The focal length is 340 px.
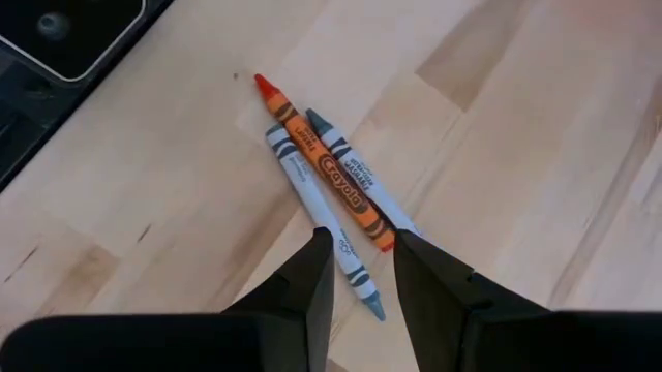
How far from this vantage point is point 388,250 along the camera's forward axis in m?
0.146

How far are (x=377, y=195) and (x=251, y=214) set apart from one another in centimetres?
5.3

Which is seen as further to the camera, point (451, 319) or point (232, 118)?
point (232, 118)

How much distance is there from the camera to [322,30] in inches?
5.98

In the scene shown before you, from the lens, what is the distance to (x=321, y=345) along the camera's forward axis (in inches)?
2.89

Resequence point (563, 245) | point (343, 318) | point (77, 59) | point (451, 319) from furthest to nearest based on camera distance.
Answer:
point (563, 245) → point (343, 318) → point (77, 59) → point (451, 319)

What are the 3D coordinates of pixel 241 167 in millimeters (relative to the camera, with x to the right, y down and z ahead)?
(-41, -8, 141)

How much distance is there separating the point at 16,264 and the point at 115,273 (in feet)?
0.113

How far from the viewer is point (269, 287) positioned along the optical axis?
0.218 ft

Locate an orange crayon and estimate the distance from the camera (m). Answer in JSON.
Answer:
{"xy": [323, 175], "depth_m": 0.141}

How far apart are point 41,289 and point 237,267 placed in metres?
0.072

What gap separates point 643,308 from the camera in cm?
16.7

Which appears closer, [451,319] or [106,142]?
[451,319]

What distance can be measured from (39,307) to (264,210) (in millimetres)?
90

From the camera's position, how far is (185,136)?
0.138m

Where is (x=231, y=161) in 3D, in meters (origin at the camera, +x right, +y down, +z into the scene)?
(-0.045, -0.010, 0.141)

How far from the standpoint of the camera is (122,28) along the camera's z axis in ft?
0.403

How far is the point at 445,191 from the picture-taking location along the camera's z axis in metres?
0.155
